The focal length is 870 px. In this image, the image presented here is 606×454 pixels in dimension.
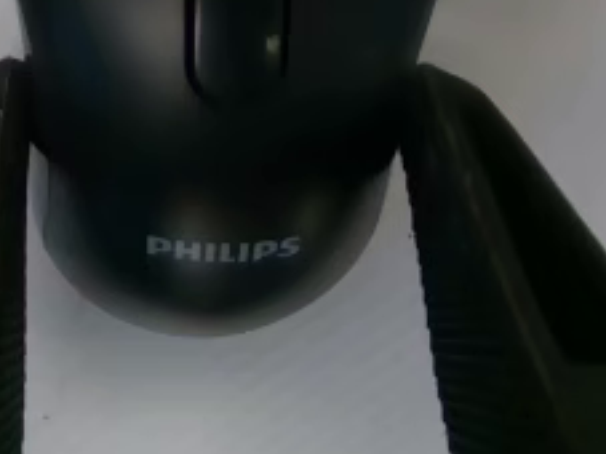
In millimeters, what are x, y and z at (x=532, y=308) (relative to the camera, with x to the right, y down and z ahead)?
(21, 7, 89)

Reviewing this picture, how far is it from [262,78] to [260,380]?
0.277ft

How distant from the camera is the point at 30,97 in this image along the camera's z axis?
0.110 meters

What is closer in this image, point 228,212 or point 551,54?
point 228,212

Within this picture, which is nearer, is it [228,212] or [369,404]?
[228,212]

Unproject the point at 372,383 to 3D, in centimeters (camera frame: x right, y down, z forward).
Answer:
(1.2, 3.0, 17.7)

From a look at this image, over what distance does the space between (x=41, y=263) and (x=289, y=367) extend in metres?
0.052

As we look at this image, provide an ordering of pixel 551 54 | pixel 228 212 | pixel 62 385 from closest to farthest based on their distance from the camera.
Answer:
pixel 228 212 < pixel 551 54 < pixel 62 385

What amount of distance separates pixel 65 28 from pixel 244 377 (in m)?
0.091

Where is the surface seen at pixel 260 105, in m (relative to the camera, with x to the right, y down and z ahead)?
(-0.005, -0.015, 0.104)

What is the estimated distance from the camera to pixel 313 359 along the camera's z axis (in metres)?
0.171

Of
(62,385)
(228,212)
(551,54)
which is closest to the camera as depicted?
(228,212)

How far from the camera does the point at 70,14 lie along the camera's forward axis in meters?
0.097

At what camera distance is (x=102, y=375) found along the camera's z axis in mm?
165

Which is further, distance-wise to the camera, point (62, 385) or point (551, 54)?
point (62, 385)

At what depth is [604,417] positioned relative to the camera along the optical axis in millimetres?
81

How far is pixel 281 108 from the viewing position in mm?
105

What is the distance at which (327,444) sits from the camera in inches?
7.28

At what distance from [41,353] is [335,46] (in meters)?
0.089

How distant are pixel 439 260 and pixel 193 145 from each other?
32mm

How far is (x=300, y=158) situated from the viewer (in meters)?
0.109

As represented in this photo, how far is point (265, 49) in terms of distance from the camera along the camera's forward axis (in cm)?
10.1
